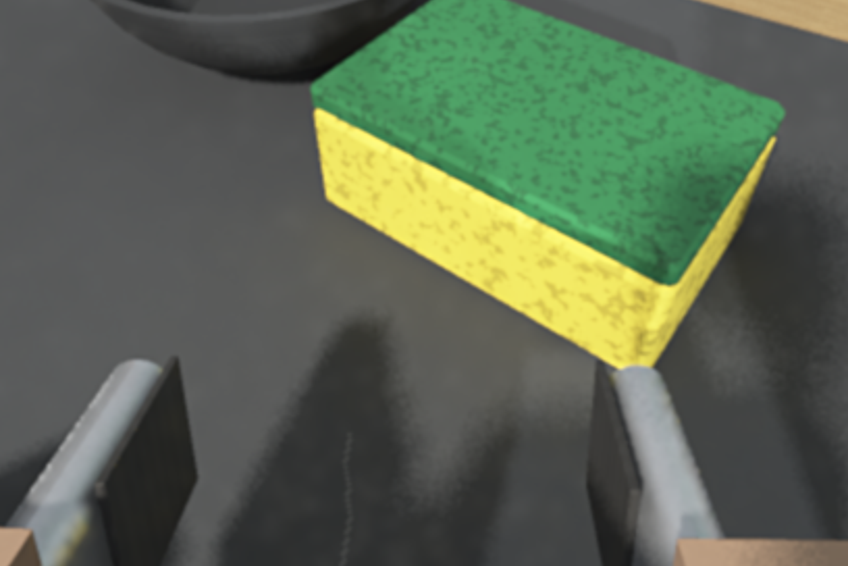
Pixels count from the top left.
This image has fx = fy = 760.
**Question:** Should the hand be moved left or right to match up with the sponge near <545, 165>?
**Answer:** right

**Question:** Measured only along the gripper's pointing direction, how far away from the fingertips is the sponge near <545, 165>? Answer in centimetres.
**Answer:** 5.2 cm

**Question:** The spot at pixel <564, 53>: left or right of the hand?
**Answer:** right

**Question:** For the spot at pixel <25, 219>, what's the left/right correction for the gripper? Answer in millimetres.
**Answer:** left 95 mm

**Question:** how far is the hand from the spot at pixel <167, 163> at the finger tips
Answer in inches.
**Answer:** 4.7 in

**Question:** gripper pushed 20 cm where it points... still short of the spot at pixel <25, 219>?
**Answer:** no

